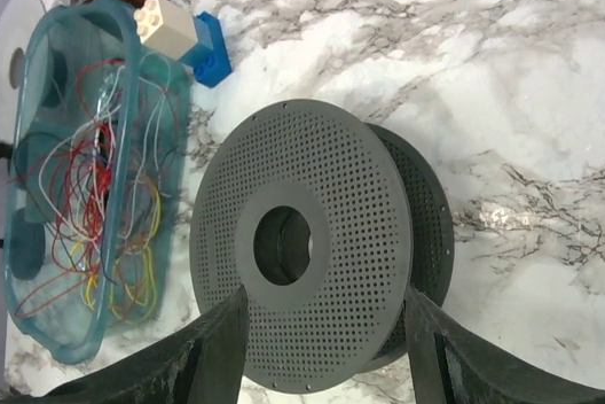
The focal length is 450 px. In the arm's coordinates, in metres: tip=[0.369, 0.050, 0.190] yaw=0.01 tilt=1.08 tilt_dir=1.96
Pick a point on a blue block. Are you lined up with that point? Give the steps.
Blue block: pixel (215, 68)
Where the gripper would land, going straight down: (490, 289)
Offset right in the image ≈ -0.247 m
Offset up in the image ≈ 0.211 m
Image right, in the arm's axes = (cos(yaw), sin(yaw)) = (cos(0.01), sin(0.01)) = (1.000, 0.010)
Image up, in the arm's axes = (-sin(yaw), cos(yaw)) = (-0.010, 1.000)
Move = offset right * image right + offset up * image up = -0.247 * (1.000, 0.010) + 0.211 * (-0.010, 1.000) = (-0.249, 0.209) m
Target = tip + move = (0.369, 0.050) + (-0.249, 0.209) = (0.120, 0.259) m
Distance to move = sqrt((-0.249)^2 + 0.209^2) = 0.325 m
Lined up (within 0.02 m)? 0.325 >= 0.02, so no
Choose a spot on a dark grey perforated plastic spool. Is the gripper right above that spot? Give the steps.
Dark grey perforated plastic spool: pixel (304, 158)
Where the gripper would land, going straight down: (490, 289)
Offset right in the image ≈ -0.101 m
Offset up in the image ≈ 0.089 m
Image right, in the arm's axes = (cos(yaw), sin(yaw)) = (cos(0.01), sin(0.01)) = (1.000, 0.010)
Image up, in the arm's axes = (-sin(yaw), cos(yaw)) = (-0.010, 1.000)
Move = offset right * image right + offset up * image up = -0.101 * (1.000, 0.010) + 0.089 * (-0.010, 1.000) = (-0.102, 0.088) m
Target = tip + move = (0.369, 0.050) + (-0.102, 0.088) = (0.267, 0.138) m
Distance to move = sqrt((-0.102)^2 + 0.088^2) = 0.135 m
Lined up (within 0.02 m)? 0.135 >= 0.02, so no
